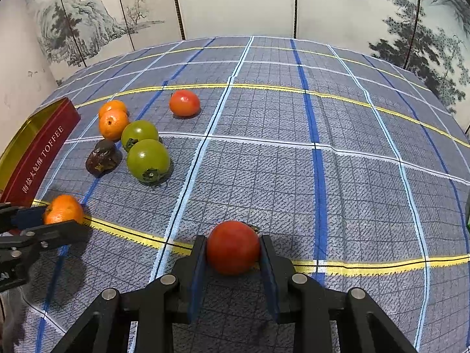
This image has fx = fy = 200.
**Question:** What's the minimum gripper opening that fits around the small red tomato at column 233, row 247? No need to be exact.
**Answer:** Probably around 0.03 meters.

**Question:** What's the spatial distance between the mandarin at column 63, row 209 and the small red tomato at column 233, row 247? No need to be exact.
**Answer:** Close to 0.14 meters.

